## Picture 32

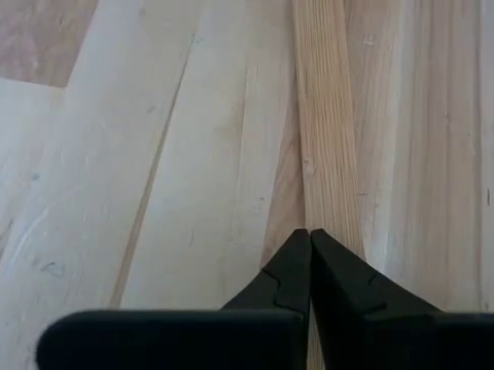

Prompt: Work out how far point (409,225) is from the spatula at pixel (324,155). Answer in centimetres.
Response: 3.7 cm

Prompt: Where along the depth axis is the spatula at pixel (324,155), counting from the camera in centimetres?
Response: 11.3 cm

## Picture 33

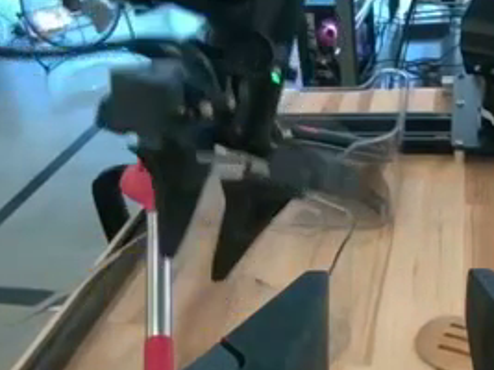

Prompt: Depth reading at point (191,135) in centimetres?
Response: 36.4 cm

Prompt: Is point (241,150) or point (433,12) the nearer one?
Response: point (241,150)

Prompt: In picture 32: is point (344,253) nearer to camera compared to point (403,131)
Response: yes

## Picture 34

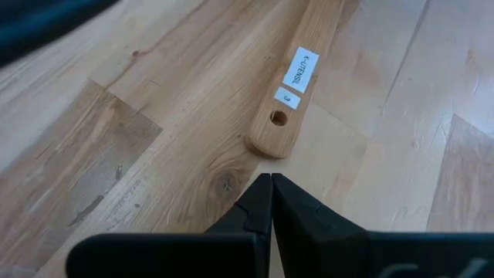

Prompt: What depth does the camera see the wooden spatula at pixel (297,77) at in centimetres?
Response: 13.7 cm

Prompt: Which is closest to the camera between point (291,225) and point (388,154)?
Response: point (291,225)

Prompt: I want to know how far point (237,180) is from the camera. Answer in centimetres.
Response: 11.0 cm

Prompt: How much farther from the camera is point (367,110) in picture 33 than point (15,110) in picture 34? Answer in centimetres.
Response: 70.4 cm

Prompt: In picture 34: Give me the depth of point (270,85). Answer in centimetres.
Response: 13.1 cm

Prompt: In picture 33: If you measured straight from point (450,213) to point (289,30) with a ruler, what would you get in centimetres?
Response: 30.5 cm

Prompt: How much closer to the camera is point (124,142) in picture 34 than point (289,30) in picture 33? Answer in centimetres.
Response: 26.6 cm

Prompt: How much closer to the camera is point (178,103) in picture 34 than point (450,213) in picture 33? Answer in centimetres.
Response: 46.7 cm

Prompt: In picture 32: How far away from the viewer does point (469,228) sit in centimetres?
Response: 10.6 cm

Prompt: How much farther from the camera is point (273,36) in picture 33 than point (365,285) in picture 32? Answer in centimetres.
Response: 30.0 cm

